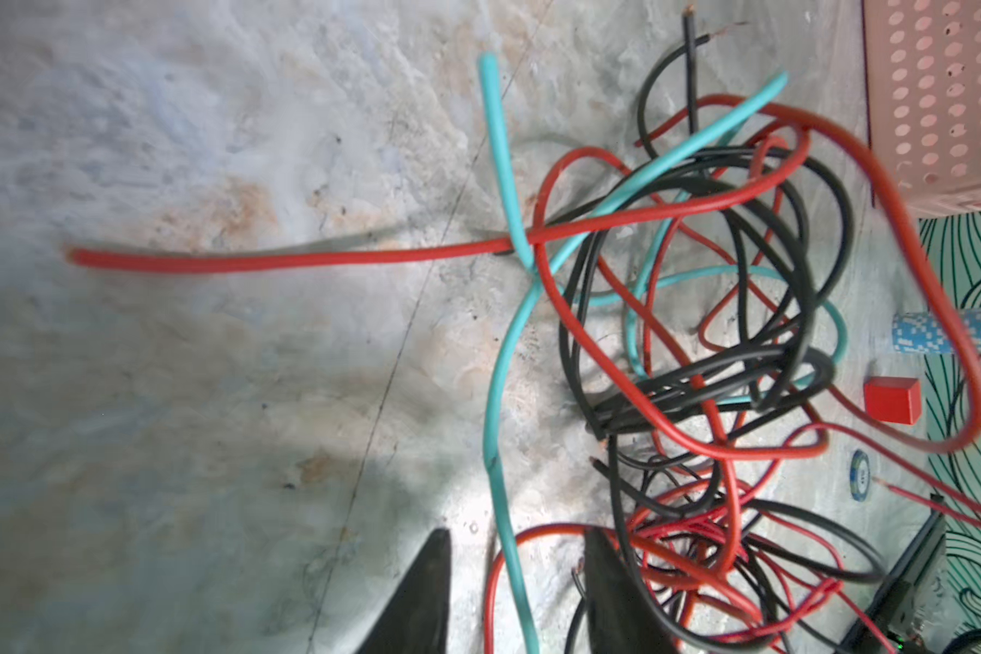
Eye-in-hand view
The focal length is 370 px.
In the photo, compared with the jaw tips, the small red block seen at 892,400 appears higher.
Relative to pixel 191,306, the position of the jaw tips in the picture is lower.
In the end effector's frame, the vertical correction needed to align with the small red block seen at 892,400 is 10.0 centimetres down.
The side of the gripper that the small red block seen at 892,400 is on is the right.
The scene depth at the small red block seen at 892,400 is 31.3 centimetres.
